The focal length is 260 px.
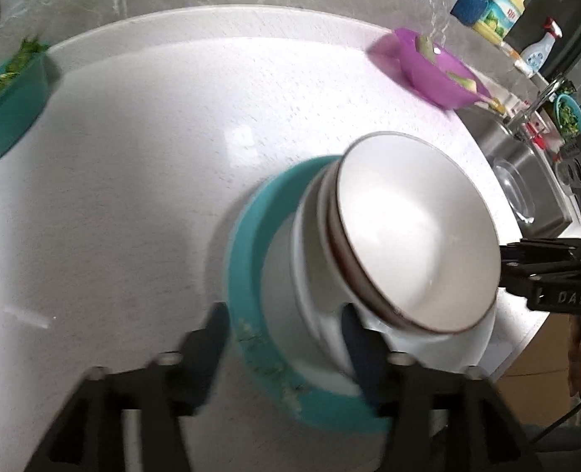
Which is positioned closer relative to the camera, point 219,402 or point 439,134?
point 219,402

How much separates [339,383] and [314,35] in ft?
1.52

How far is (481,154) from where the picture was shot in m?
0.33

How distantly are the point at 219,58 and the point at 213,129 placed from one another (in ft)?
0.51

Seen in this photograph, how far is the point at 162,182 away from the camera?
6.97 inches

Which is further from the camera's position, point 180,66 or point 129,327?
point 180,66

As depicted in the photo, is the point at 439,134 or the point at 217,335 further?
the point at 439,134

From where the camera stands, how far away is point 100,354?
4.60 inches

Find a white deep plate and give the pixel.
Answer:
(314,272)

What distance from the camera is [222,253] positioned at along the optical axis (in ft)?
0.55

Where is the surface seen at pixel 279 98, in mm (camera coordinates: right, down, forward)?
(-12, -149, 251)

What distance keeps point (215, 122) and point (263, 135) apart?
0.05m

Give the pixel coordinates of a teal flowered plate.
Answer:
[246,268]

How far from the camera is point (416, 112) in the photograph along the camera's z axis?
0.32 meters

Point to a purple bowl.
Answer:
[434,76]

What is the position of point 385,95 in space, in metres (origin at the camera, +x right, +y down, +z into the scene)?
(0.136, -0.205, 0.316)

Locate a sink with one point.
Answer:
(521, 177)

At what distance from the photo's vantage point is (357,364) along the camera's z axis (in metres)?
0.09

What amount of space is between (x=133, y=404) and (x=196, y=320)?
3.49 inches

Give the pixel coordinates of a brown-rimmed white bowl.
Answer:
(413,231)

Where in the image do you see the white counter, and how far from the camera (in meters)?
(125, 193), 0.166 meters

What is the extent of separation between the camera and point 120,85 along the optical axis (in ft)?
0.72

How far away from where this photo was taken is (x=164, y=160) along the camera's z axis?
185mm
